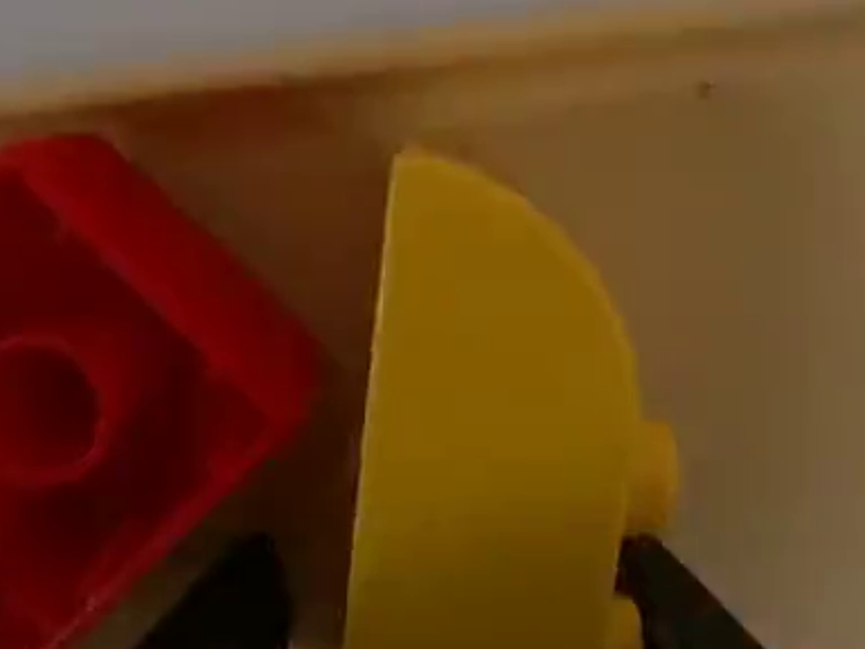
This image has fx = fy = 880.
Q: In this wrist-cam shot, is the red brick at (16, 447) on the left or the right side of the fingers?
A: left
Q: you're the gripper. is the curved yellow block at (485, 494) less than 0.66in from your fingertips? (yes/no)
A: no
